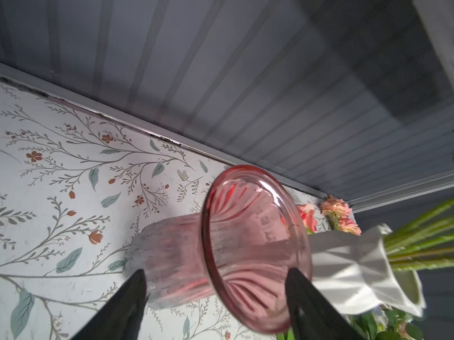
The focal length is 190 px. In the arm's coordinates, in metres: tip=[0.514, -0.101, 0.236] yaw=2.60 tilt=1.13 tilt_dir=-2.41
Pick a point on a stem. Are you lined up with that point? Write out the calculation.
Stem: pixel (426, 253)
Where the gripper would land if it went straight down: (209, 281)
Offset right in the image ≈ 0.171 m
Offset up in the image ≈ 0.021 m
Image right, in the arm's axes = (cos(yaw), sin(yaw)) = (cos(2.60), sin(2.60)) = (-0.857, 0.516)
Image up, in the arm's axes = (-sin(yaw), cos(yaw)) = (-0.516, -0.857)
Move = offset right * image right + offset up * image up = 0.171 * (-0.857, 0.516) + 0.021 * (-0.516, -0.857) = (-0.157, 0.070) m
Target = tip + move = (0.514, -0.101) + (-0.157, 0.070) = (0.357, -0.031) m
Length of the move = sqrt((-0.157)^2 + 0.070^2) = 0.172 m
Lined up (within 0.02 m)? 0.172 >= 0.02, so no
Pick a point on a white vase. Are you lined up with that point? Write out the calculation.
White vase: pixel (354, 278)
Where the gripper would land if it went straight down: (209, 281)
Offset right in the image ≈ 0.162 m
Offset up in the image ≈ 0.009 m
Image right, in the arm's axes = (cos(yaw), sin(yaw)) = (cos(2.60), sin(2.60)) = (-0.857, 0.516)
Image up, in the arm's axes = (-sin(yaw), cos(yaw)) = (-0.516, -0.857)
Move = offset right * image right + offset up * image up = 0.162 * (-0.857, 0.516) + 0.009 * (-0.516, -0.857) = (-0.143, 0.076) m
Target = tip + move = (0.514, -0.101) + (-0.143, 0.076) = (0.371, -0.025) m
Length of the move = sqrt((-0.143)^2 + 0.076^2) = 0.162 m
Lined up (within 0.02 m)? 0.162 >= 0.02, so no
